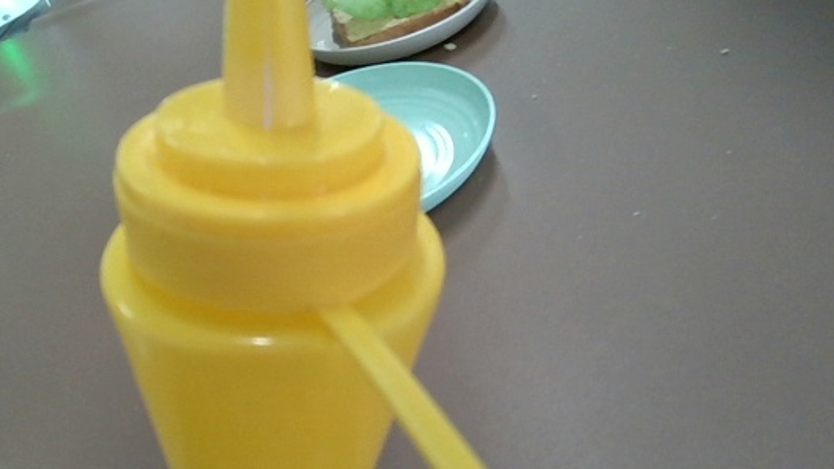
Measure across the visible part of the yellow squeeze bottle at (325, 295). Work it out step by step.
Real span ≈ 5.4 cm
Edge pixels: (131, 364), (441, 255)
Apparent span = sqrt((441 - 131)^2 + (364 - 255)^2) = 329 px
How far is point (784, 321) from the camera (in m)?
0.264
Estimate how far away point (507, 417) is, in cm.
27.2
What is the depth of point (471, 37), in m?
0.523
